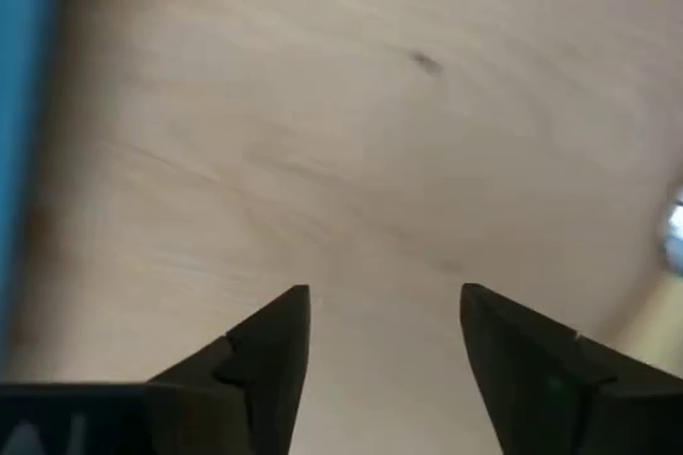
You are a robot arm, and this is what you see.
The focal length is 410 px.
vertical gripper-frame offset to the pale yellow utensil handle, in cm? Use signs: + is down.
+1.9
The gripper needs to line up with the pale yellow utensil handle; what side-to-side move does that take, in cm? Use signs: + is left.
-8.6
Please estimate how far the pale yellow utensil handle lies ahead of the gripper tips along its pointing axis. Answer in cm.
0.9
